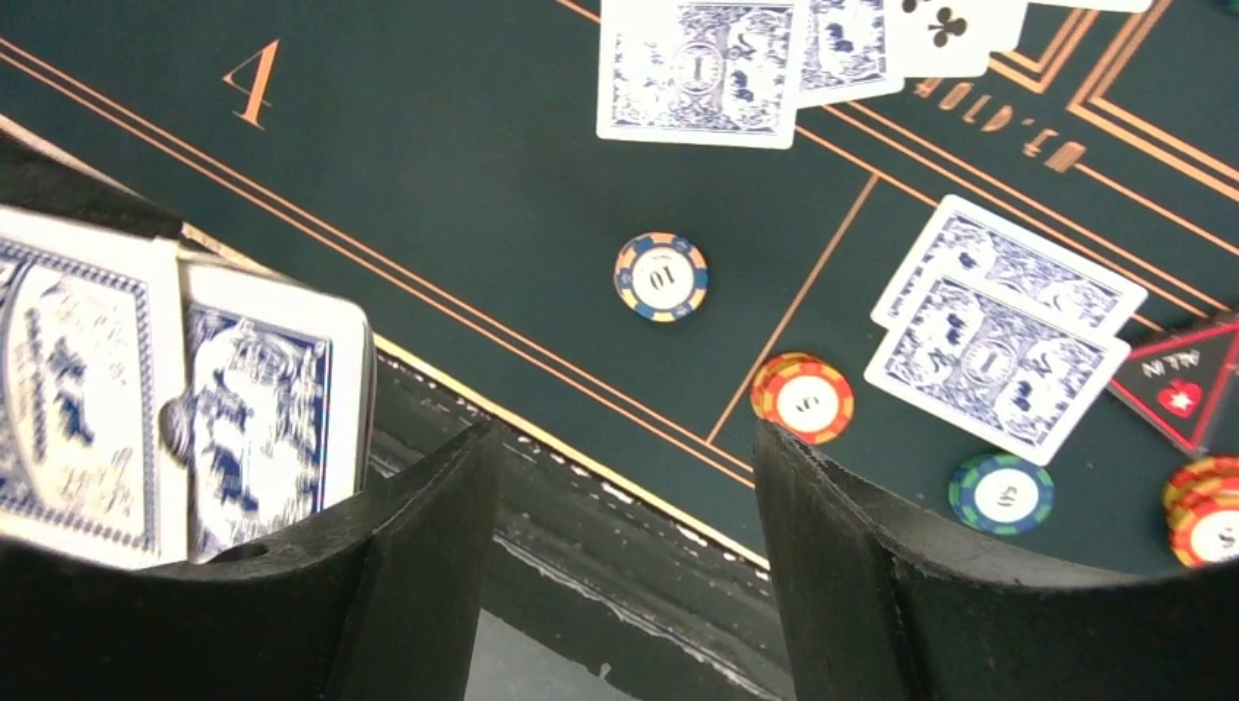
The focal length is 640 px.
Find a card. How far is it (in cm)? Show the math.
Location: (982, 361)
Opposite edges: (904, 316), (1087, 408)
Apparent size = sqrt((1087 - 904)**2 + (408 - 316)**2) = 205 px
Actual size ~ 8.7 cm
Distance = focal length * actual size / apparent size = 640 * 8.7 / 205 = 27.2 cm
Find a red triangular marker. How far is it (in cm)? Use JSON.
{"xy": [1176, 373], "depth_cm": 26.7}
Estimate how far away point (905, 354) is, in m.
0.29
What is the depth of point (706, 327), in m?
0.31
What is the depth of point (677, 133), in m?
0.29
